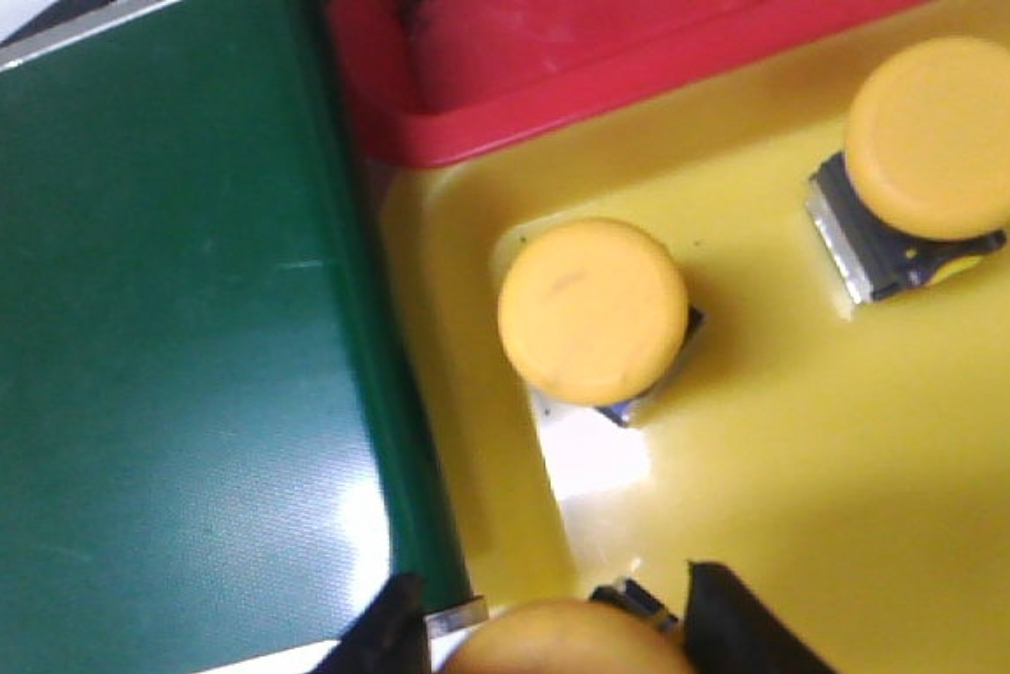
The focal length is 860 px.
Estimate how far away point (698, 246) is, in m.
0.245
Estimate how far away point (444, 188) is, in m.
0.227
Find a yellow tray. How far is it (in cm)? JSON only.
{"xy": [896, 464], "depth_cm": 23.4}
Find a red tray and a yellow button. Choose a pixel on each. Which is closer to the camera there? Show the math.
Red tray: pixel (453, 79), depth ~ 25.8 cm
Yellow button: pixel (954, 121), depth ~ 16.4 cm
Compare the depths: 16.4 < 25.8
Closer to the camera: yellow button
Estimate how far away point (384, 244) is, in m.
0.201
